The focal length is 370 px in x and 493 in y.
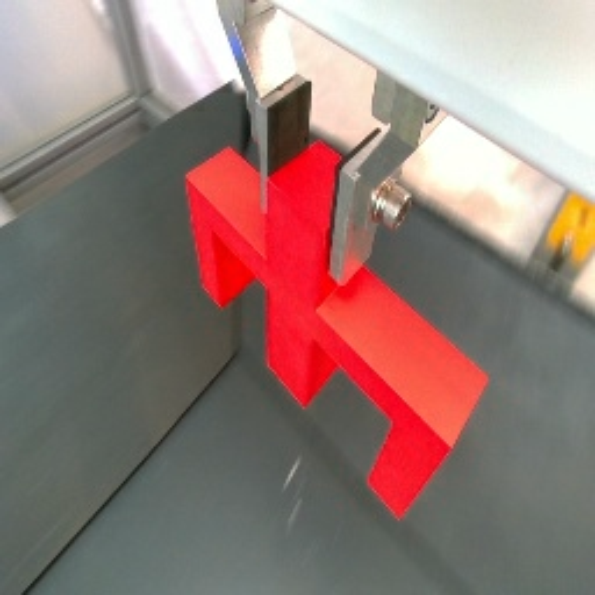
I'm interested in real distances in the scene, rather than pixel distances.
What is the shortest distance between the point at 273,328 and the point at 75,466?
0.264m

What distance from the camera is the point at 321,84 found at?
22.09 inches

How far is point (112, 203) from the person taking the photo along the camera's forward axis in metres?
0.364

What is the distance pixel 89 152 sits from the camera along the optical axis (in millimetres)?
728

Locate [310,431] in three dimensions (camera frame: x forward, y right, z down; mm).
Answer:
(395, 21, 107)

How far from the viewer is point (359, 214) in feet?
0.383

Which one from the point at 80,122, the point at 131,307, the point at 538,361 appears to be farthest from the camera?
the point at 80,122

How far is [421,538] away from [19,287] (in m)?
0.401

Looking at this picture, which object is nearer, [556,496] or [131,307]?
[556,496]

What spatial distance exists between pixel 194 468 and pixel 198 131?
0.294 metres

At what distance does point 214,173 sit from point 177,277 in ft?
0.715

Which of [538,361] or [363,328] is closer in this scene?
[363,328]

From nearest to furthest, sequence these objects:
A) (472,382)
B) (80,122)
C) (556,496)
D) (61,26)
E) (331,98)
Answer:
(472,382) < (556,496) < (331,98) < (61,26) < (80,122)

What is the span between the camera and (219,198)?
7.36 inches

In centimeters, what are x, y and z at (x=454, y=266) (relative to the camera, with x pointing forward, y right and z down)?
(48.7, 22.0, -3.4)

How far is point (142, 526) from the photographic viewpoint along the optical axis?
34.9cm

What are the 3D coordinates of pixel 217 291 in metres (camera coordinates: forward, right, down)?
(0.230, -0.046, -0.004)

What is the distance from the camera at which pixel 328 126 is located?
597 mm

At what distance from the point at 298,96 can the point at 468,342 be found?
35.8 cm

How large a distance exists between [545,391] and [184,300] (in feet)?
1.266

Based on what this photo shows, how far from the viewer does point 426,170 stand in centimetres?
52.3

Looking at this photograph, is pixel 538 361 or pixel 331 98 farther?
pixel 331 98

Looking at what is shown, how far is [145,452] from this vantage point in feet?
1.227
